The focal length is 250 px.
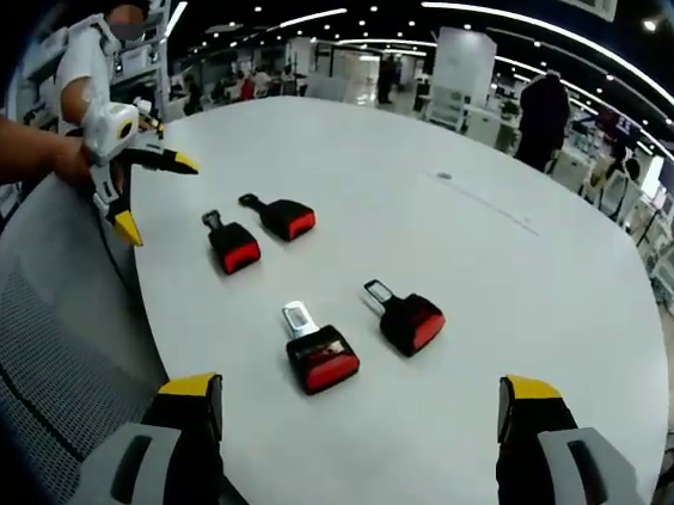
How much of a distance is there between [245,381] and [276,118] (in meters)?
1.005

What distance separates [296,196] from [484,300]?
0.333 meters

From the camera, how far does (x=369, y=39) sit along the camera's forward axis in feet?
13.305

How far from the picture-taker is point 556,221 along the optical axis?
45.1 centimetres

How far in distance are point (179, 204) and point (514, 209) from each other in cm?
69.2

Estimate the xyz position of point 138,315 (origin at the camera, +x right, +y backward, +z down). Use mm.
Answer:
(-244, -233, 75)

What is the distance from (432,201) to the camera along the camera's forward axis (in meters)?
0.443

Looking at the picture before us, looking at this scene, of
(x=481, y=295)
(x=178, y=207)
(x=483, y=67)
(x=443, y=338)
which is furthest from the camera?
(x=483, y=67)

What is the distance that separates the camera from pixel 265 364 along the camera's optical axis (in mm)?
208

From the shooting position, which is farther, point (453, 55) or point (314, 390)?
point (453, 55)

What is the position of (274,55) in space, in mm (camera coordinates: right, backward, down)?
(-1390, -4067, -4167)

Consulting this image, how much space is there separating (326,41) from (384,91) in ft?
5.616

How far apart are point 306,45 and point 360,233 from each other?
571.1 cm

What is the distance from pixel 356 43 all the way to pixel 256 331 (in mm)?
6097

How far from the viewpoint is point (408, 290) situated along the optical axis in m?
0.281

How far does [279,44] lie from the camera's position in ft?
12.937

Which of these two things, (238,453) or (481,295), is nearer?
(238,453)

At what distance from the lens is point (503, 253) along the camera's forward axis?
0.342 m

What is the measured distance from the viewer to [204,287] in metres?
0.271

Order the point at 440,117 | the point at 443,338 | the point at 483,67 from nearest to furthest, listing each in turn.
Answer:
the point at 443,338 < the point at 440,117 < the point at 483,67

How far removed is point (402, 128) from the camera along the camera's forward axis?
87.9 cm

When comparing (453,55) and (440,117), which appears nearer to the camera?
(440,117)

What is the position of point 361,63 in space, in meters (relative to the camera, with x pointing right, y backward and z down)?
(0.434, -4.071, -3.807)
